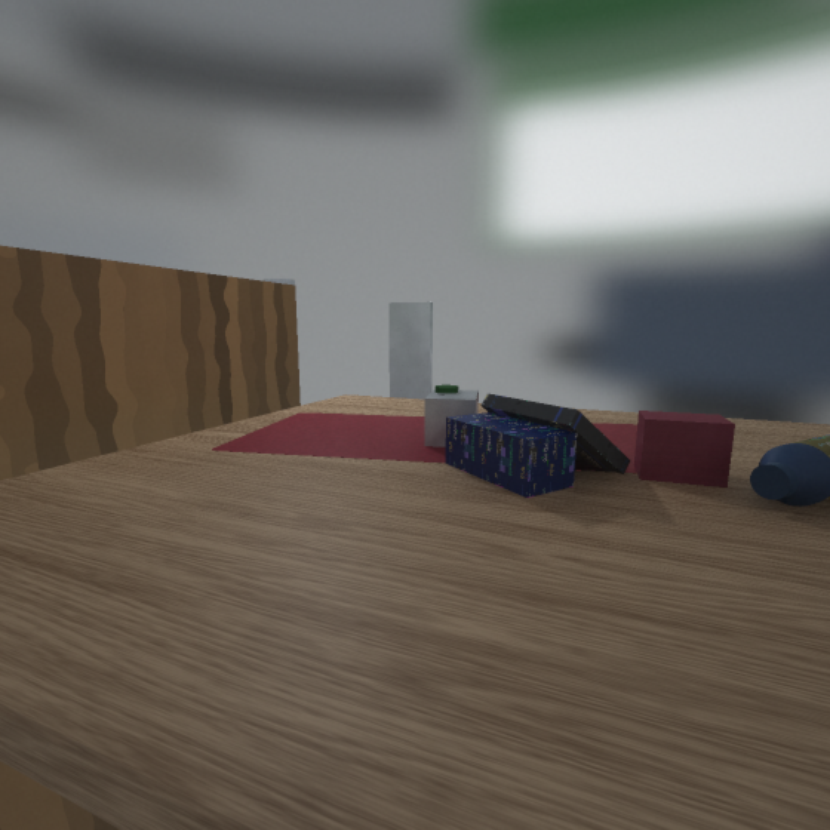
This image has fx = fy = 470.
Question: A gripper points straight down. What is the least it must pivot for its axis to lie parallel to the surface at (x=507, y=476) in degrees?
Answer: 0

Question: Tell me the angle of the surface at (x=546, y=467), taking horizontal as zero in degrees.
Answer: 90

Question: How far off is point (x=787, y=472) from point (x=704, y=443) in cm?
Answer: 8.1

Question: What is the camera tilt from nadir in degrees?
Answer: 80

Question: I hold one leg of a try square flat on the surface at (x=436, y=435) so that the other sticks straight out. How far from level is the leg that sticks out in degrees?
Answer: 0

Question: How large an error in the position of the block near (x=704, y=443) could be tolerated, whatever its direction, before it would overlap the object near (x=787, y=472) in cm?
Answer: 2.4

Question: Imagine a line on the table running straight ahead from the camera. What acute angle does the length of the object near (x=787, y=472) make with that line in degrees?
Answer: 61

